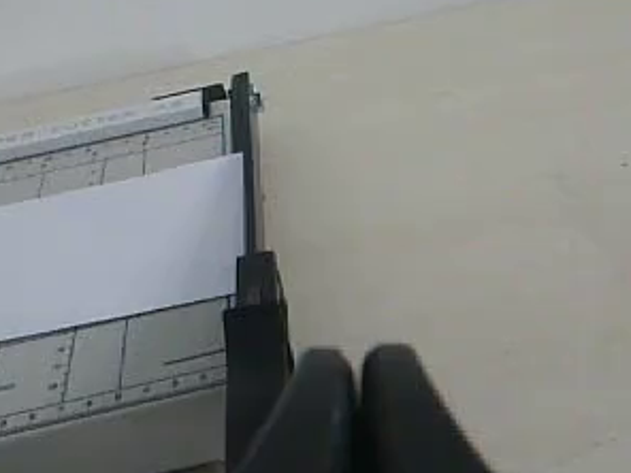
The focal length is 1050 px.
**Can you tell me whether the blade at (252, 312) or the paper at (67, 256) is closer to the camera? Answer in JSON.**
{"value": "blade"}

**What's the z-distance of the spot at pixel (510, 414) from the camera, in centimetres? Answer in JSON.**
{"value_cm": 38.3}

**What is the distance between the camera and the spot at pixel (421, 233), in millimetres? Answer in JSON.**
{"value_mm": 485}

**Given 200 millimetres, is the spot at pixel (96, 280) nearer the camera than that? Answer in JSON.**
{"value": false}

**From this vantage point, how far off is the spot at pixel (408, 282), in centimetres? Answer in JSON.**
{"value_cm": 45.7}

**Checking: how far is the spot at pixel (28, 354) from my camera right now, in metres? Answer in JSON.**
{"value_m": 0.409}

